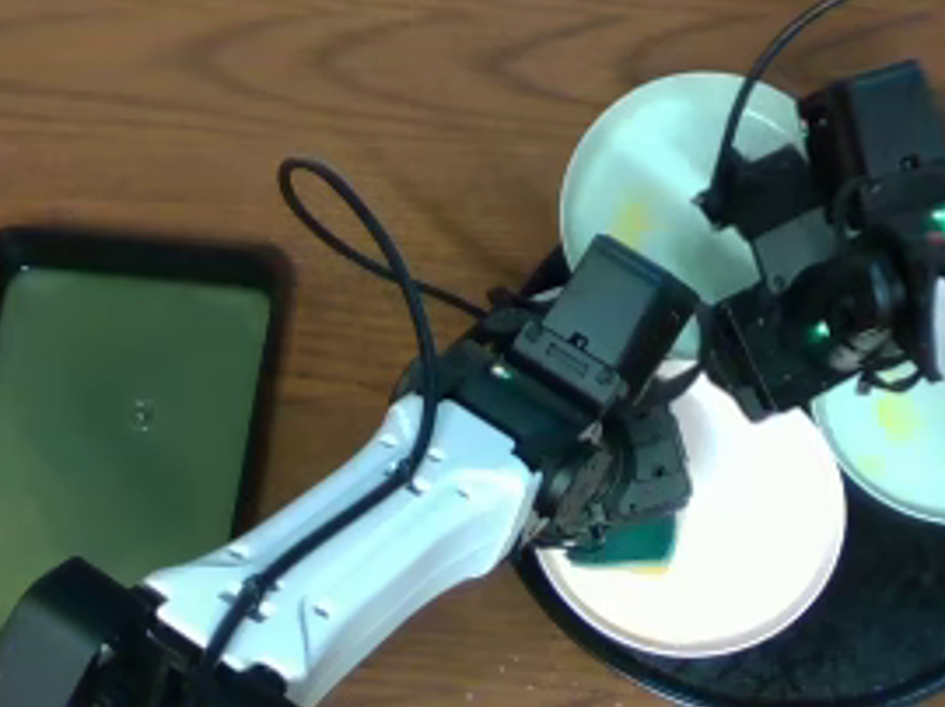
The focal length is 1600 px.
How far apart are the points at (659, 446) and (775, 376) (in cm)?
7.5
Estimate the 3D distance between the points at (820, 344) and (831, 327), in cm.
2.0
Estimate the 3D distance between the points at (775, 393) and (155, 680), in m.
0.424
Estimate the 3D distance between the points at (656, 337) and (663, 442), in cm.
10.2
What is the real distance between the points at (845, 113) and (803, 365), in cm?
14.4
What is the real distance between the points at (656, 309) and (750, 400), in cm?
16.3
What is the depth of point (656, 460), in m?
0.795
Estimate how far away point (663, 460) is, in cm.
79.4
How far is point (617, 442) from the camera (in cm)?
76.2
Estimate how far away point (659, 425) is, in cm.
79.5
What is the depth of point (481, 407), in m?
0.618
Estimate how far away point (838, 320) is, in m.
0.772
